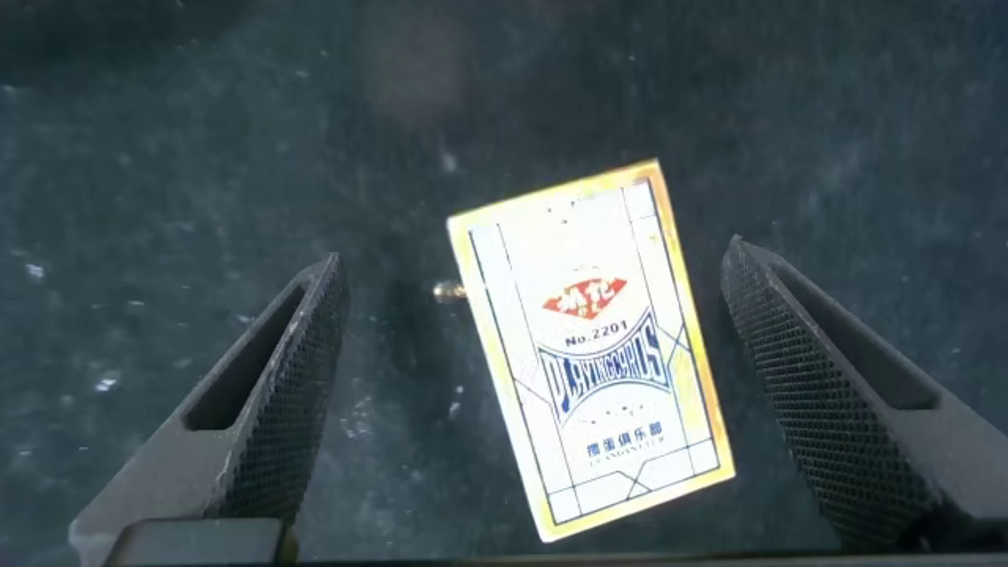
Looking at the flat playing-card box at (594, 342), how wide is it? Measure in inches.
Roughly 2.4 in

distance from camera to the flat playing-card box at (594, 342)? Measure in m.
Roughly 0.141 m

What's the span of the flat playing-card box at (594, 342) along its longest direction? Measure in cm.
Roughly 9.6 cm

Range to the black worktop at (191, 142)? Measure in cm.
Roughly 14.1 cm

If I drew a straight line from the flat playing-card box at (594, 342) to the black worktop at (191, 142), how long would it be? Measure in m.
Roughly 0.125 m

